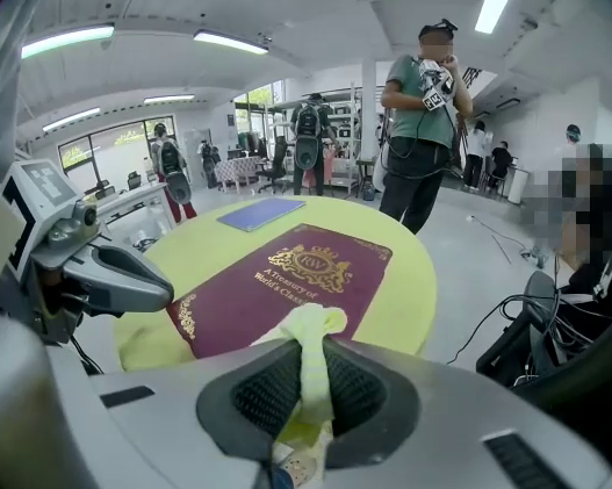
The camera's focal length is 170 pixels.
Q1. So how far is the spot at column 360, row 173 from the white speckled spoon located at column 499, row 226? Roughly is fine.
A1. White speckled spoon not found.

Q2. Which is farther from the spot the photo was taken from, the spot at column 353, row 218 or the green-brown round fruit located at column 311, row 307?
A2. Can't see any green-brown round fruit.

